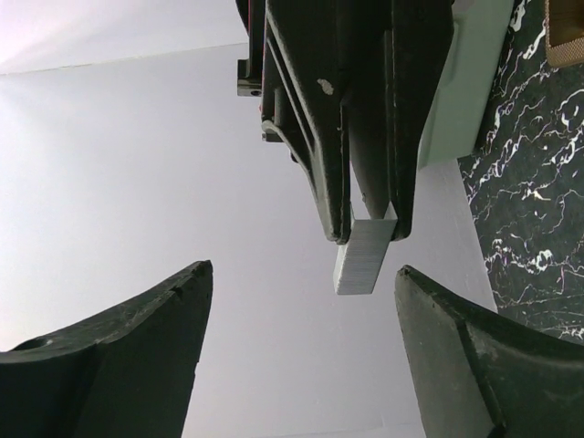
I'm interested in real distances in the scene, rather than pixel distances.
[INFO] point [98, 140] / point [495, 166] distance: 76 cm.
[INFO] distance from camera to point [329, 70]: 12 cm.
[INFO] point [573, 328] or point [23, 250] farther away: Point [23, 250].
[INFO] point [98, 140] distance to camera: 83 cm.
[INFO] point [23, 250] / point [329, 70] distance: 84 cm.
